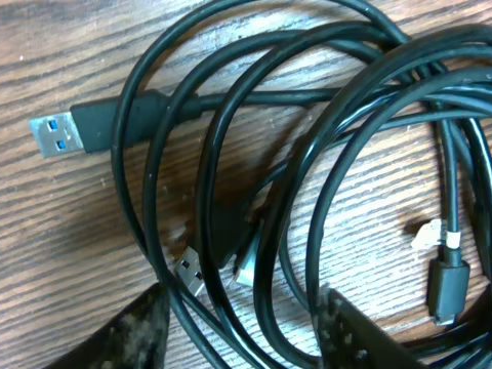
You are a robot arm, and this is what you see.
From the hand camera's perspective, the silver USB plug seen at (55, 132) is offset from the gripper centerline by 43 millimeters up.
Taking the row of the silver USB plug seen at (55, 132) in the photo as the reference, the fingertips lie below it.
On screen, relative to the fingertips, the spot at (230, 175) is higher.
